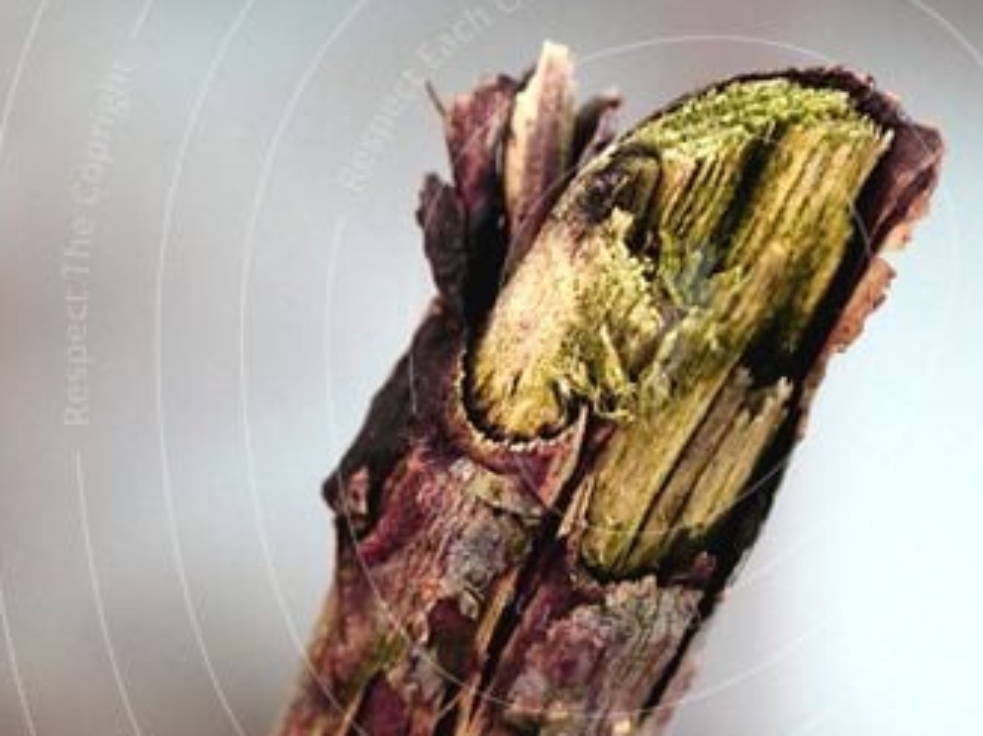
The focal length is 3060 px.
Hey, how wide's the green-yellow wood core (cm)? 0.8
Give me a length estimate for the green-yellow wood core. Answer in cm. 1.4
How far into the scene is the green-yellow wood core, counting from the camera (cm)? 8.1
